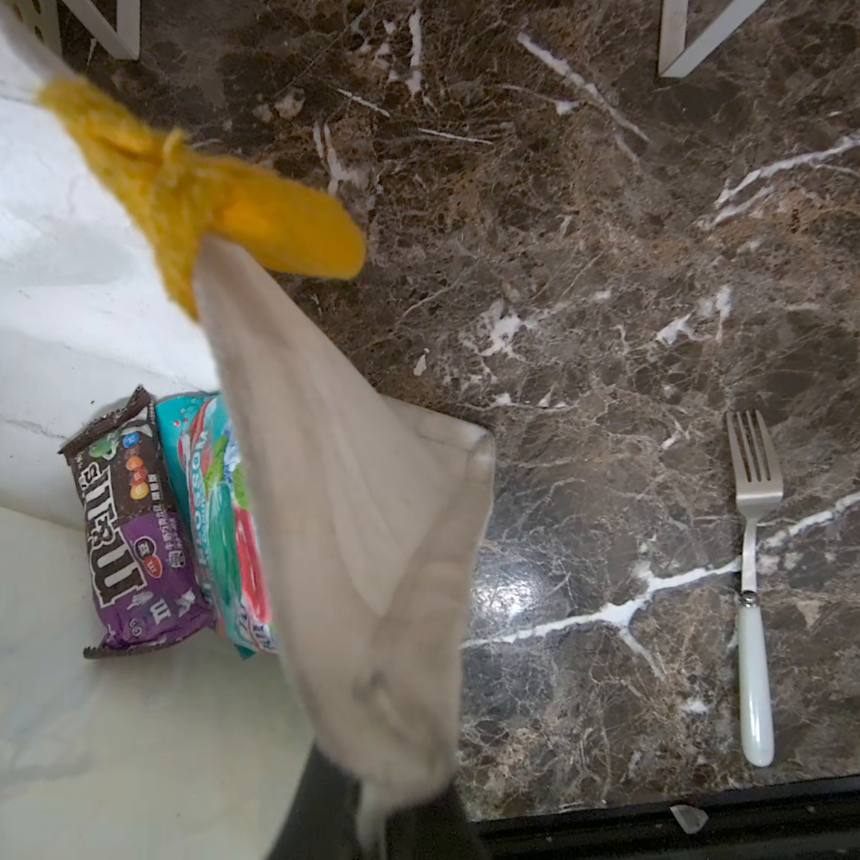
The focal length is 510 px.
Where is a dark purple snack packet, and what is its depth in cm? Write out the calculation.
Position in the image: (154, 610)
Edge pixels: (89, 424), (153, 650)
Size in the image = √((153 − 89)² + (650 − 424)²) = 235 px
Actual size ≈ 11.9 cm
Distance from the camera = focal length × actual size / size in the image = 510 × 11.9 / 235 = 25.8 cm
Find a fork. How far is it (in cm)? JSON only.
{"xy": [755, 460], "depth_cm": 26.7}
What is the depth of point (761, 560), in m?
0.280
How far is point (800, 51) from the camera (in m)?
0.259
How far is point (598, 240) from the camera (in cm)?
27.0
